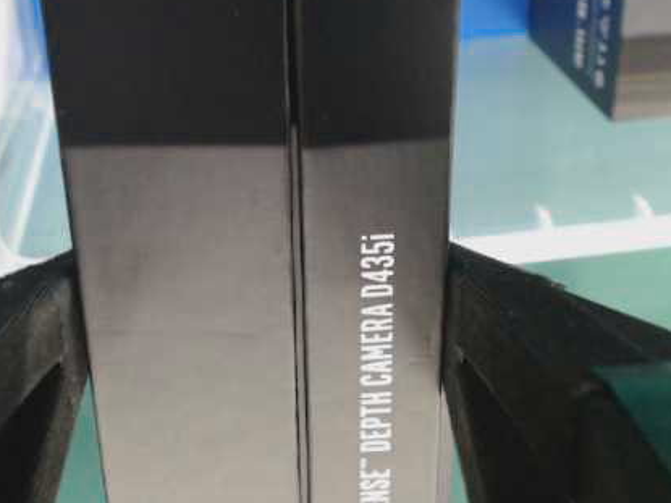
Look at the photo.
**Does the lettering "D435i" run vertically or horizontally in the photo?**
The lettering runs vertically.

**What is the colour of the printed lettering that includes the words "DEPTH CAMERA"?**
White

**From the camera, how far is the surface at x=243, y=156?**
0.141 metres or so.

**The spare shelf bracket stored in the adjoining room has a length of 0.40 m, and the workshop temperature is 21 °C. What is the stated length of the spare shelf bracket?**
0.40 m

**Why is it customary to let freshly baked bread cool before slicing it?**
Cooling allows the crumb to set, so that the bread slices cleanly without becoming gummy.

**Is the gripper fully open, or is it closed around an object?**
The gripper is closed around a box.

